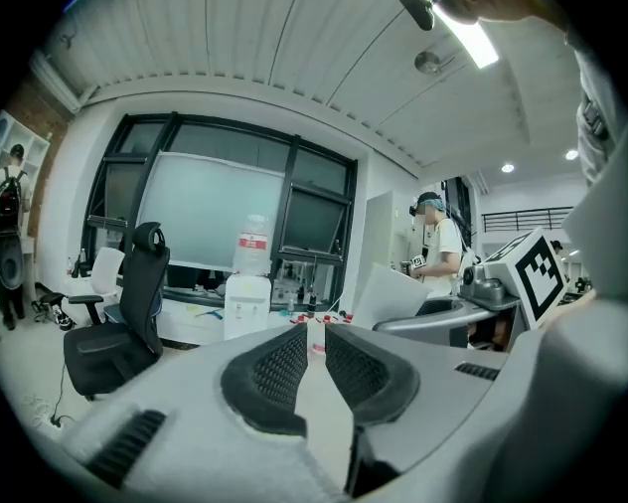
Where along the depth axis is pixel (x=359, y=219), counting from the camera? 72.7 inches
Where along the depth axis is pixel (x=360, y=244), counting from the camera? 69.1 inches
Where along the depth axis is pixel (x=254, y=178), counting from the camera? 62.8 inches
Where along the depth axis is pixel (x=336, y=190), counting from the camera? 82.2 inches
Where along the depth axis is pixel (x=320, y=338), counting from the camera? 51.3 inches
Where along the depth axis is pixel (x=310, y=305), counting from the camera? 64.9 inches
